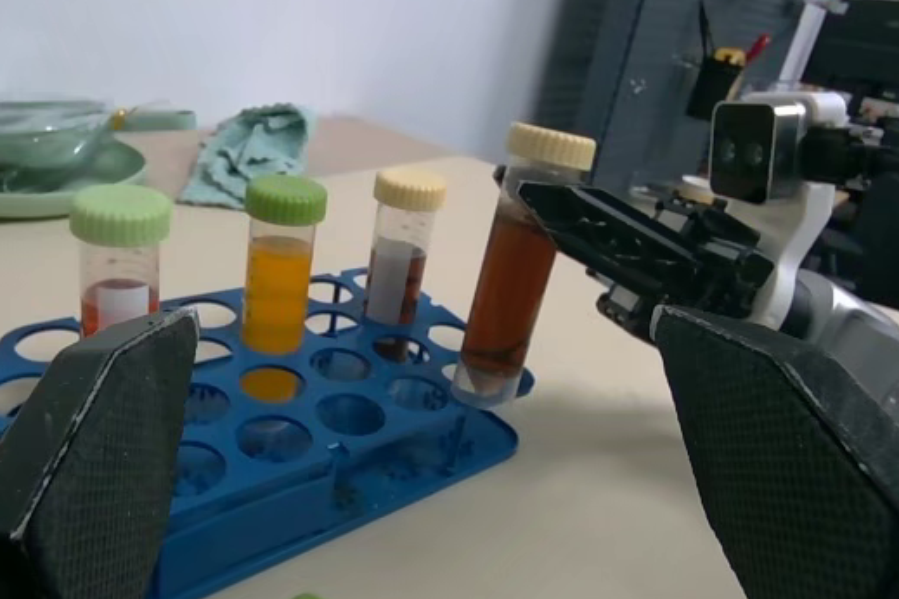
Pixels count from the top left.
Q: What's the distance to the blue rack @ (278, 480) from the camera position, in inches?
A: Approximately 9.2 inches.
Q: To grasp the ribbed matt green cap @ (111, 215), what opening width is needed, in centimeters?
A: Approximately 3.4 centimeters.
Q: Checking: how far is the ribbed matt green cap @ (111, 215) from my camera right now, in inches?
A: Approximately 9.1 inches.
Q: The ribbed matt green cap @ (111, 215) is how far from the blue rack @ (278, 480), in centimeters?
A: Approximately 10.7 centimeters.
